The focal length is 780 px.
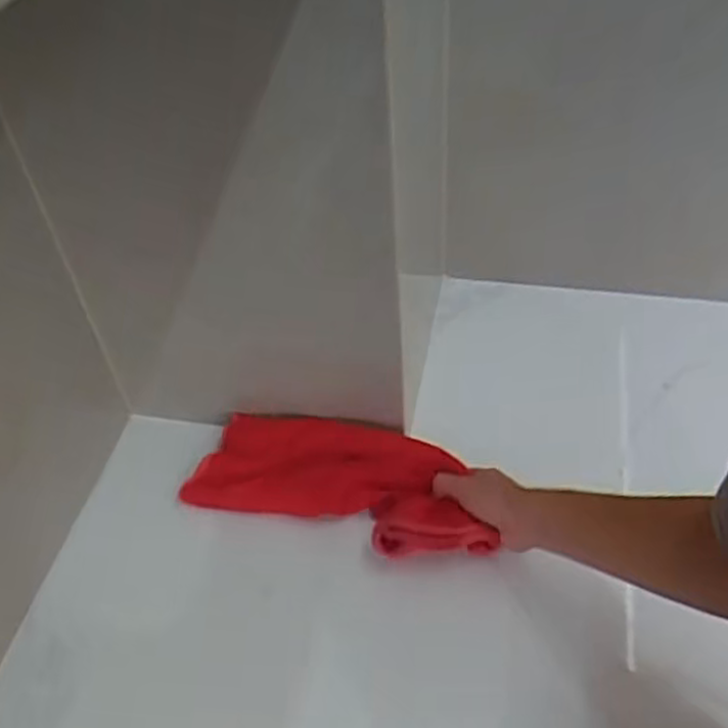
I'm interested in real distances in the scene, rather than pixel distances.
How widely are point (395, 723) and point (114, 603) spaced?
279mm

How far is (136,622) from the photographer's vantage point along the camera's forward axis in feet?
2.38

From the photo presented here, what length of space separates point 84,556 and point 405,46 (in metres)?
0.75

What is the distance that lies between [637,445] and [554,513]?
1.127 ft

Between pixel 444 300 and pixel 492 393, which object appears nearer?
pixel 492 393

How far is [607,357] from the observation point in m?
0.95

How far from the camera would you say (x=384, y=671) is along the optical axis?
69.4 centimetres

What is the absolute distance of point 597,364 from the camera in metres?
0.95

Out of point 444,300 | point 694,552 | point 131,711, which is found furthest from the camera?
point 444,300

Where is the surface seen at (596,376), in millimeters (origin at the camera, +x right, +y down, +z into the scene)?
(281, 15, 941)

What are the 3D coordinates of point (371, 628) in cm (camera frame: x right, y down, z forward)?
(0.7, 24.3, 71.7)

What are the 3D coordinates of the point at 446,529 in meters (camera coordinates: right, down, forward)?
(0.076, 0.153, 0.721)

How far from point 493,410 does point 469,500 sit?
9.24 inches

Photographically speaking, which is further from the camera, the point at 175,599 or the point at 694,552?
the point at 175,599

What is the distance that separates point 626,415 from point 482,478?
0.927ft

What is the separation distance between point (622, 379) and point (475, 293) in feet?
0.72

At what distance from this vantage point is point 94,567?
733mm

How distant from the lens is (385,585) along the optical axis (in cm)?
73.7

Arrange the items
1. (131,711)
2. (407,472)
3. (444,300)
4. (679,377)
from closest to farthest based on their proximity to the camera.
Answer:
1. (131,711)
2. (407,472)
3. (679,377)
4. (444,300)

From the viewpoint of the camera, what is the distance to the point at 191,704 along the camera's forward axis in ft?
2.31

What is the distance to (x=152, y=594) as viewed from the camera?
734 mm

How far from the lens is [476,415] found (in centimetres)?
94.8
